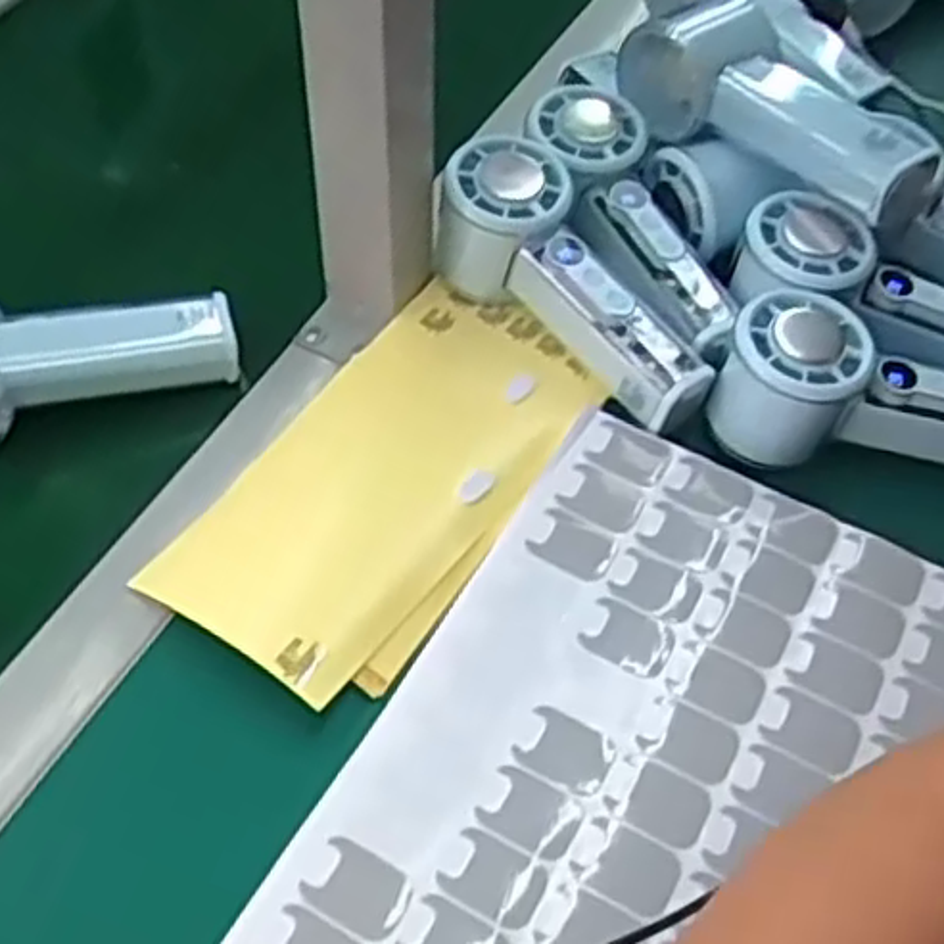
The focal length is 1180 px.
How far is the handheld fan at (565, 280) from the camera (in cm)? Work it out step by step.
Opposite edges: (456, 151), (661, 433)
Real span ~ 15.9 cm
Span in the image = sqrt((661 - 456)**2 + (433 - 151)**2) = 349 px
Distance = focal length * real span / span in the image = 1180 * 15.9 / 349 = 53.8 cm
